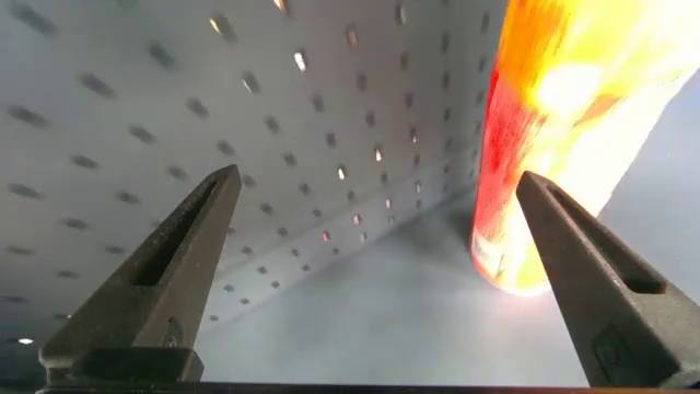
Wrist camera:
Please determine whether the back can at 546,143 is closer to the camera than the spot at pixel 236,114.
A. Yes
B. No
A
